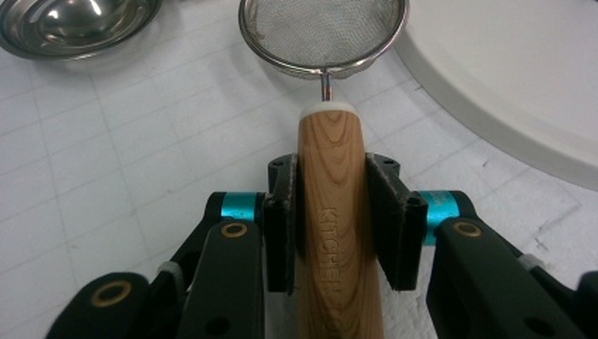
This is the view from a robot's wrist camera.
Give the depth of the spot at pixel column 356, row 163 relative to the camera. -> Maybe 3.5 in.
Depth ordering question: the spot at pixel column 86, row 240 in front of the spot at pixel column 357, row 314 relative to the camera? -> no
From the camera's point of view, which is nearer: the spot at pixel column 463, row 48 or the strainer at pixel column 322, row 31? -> That would be the spot at pixel column 463, row 48.
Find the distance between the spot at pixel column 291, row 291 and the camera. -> 3.0 in, roughly.
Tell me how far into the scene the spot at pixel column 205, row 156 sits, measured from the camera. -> It's about 4.7 in away.
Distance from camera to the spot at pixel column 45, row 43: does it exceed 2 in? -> yes
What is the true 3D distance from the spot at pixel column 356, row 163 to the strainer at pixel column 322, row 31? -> ~3.6 in
